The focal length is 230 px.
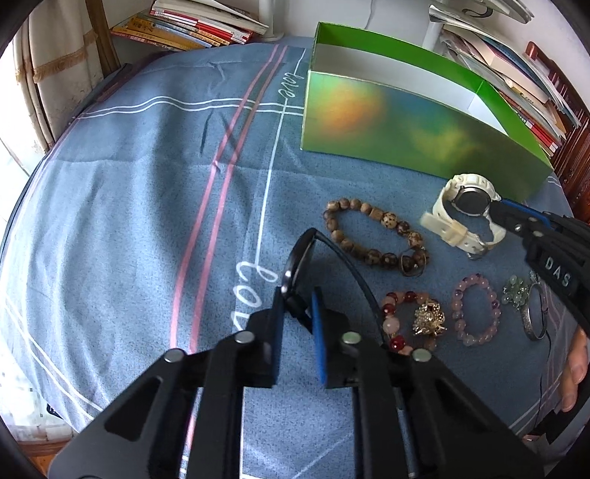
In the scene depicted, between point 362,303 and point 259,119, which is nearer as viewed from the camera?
point 362,303

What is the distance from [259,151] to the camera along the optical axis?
18.1 centimetres

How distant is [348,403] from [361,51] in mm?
380

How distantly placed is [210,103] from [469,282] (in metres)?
0.303

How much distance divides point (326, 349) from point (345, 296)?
0.061 meters

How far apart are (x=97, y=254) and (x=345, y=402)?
20.5cm

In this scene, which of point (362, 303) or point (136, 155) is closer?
point (362, 303)

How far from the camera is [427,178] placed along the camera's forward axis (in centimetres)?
17.9

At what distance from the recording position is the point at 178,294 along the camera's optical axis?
0.126 meters

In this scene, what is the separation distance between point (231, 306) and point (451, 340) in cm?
14.8

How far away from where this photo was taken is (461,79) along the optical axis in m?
0.220

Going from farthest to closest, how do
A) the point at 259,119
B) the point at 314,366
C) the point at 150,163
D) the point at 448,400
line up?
the point at 259,119 → the point at 150,163 → the point at 314,366 → the point at 448,400

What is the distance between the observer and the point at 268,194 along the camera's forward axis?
0.162 meters

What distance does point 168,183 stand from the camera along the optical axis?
0.526 feet

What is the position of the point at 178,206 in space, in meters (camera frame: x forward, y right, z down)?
(0.153, -0.086, -0.024)

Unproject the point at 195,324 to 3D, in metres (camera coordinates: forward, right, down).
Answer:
(0.120, -0.058, 0.050)

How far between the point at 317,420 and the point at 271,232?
0.397 ft

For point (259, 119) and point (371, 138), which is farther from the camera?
point (259, 119)

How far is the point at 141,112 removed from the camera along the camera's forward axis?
0.682ft

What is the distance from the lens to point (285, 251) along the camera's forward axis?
143mm

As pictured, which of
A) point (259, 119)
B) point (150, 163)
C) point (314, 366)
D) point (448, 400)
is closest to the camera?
point (448, 400)

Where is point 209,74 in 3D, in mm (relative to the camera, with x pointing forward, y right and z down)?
(249, -122, -233)

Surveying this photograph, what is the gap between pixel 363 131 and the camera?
15.2 centimetres
